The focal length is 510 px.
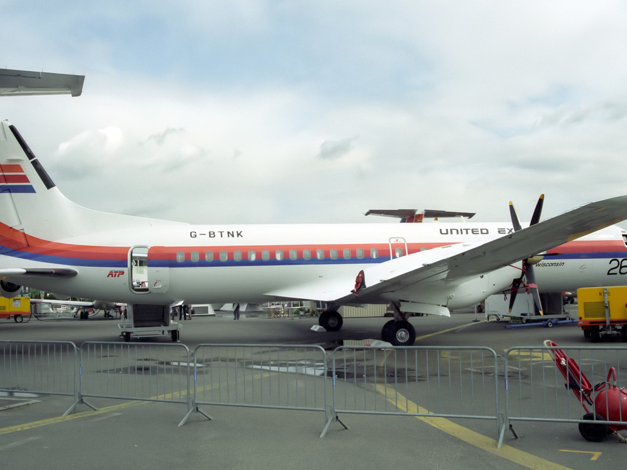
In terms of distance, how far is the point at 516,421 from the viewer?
696 centimetres

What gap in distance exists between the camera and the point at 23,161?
14694 mm

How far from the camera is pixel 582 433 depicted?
5.96 m

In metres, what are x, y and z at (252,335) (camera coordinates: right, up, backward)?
(-2.32, -3.83, -19.24)

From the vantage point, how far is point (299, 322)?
26268 millimetres

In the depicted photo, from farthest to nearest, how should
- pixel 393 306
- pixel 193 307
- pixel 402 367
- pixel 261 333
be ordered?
1. pixel 193 307
2. pixel 261 333
3. pixel 393 306
4. pixel 402 367

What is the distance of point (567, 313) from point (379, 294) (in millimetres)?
12582

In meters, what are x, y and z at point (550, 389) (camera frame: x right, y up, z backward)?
(4.06, -2.64, -8.70)

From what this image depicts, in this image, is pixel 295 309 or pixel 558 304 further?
pixel 295 309

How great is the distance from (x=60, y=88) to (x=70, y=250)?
678 cm

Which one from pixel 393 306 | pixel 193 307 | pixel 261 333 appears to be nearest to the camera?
pixel 393 306

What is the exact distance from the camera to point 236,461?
17.9ft

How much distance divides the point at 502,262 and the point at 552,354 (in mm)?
7123

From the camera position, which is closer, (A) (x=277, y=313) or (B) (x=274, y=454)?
(B) (x=274, y=454)

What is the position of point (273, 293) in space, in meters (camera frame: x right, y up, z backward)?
(-1.30, -1.89, -16.39)

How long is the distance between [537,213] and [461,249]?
7.99 feet

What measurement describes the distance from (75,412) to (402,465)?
5.29 metres

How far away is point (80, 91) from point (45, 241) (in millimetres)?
6938

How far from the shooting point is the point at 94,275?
15.0m

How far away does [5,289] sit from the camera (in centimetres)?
1741

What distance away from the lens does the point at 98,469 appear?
17.2 feet

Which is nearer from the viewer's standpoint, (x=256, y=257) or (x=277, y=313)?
(x=256, y=257)

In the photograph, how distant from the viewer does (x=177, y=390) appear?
30.3 ft
